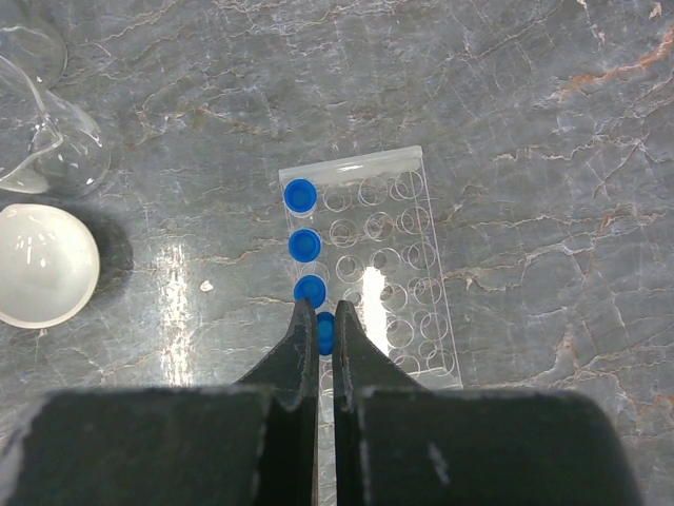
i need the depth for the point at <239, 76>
about 242 mm
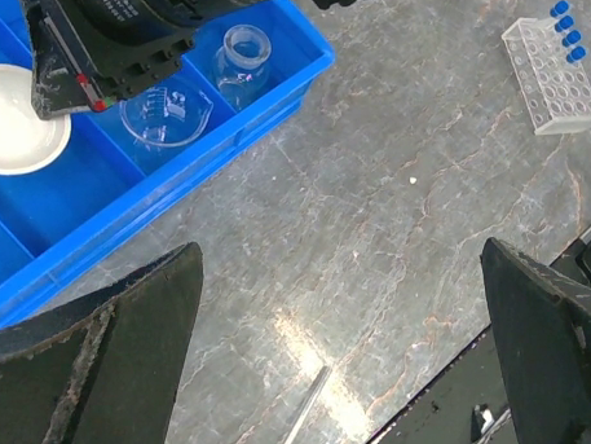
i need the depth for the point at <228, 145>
about 396 mm
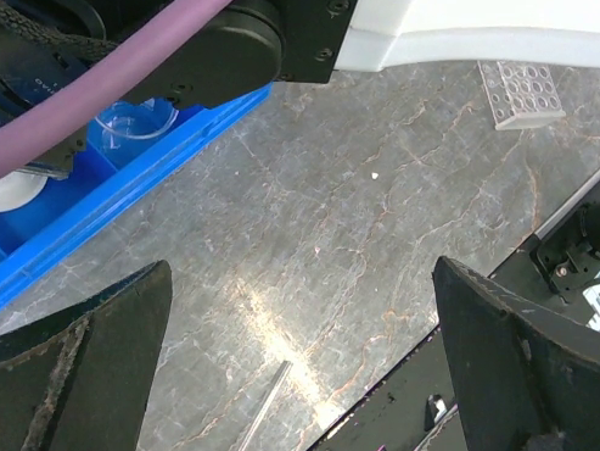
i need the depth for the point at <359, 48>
about 146 mm
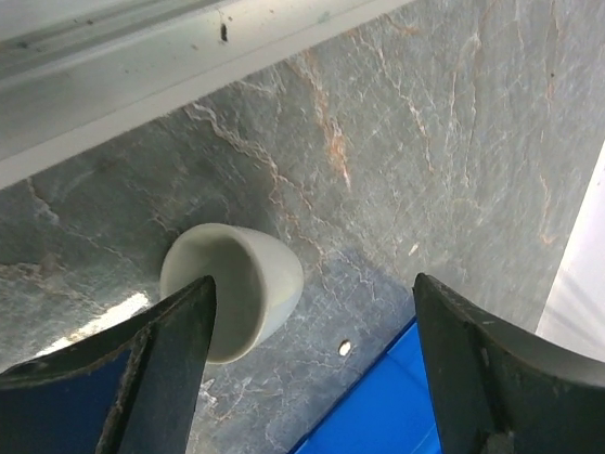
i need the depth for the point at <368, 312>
about 269 mm
